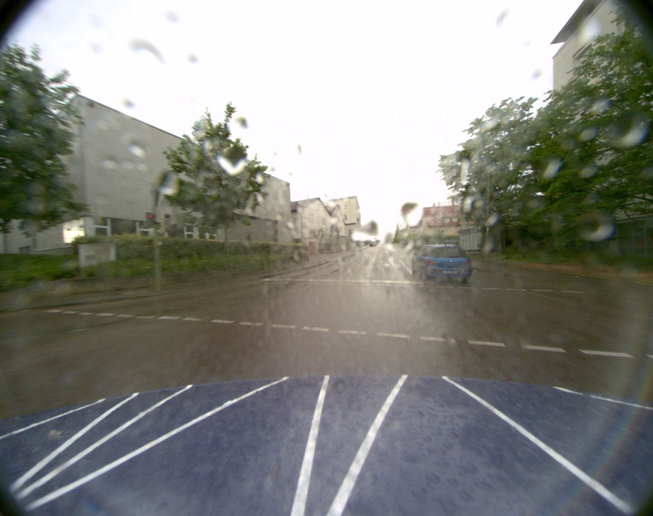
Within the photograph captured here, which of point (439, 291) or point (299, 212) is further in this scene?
point (299, 212)

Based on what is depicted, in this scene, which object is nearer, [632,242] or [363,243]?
[632,242]

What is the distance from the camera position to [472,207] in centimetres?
1632

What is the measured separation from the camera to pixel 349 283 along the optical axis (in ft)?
31.9

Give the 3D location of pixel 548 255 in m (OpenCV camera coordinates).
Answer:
(13.52, -0.29, 14.04)

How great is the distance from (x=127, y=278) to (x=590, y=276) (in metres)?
18.0

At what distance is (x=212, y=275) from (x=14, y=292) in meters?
6.56

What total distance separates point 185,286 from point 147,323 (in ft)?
17.6

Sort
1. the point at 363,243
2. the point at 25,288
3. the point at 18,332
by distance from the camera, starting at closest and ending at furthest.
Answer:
the point at 18,332 < the point at 25,288 < the point at 363,243

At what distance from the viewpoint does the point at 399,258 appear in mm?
21375

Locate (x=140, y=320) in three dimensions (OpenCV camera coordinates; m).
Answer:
(-4.70, 1.51, 5.76)

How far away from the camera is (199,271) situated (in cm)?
1112

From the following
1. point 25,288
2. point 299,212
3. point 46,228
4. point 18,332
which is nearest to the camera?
point 18,332

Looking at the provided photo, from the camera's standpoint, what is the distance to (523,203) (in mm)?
13589

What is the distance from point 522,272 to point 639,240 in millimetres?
7188

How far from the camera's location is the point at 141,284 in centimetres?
950

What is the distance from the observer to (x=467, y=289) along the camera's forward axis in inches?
299

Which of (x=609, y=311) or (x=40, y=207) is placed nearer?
(x=609, y=311)

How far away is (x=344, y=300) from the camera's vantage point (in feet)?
22.6

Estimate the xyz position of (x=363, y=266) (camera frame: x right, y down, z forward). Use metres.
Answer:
(2.53, 0.42, 16.11)

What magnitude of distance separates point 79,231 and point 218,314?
17.8 m

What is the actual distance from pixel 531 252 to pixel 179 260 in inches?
891

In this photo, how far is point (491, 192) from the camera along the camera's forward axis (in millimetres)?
13571
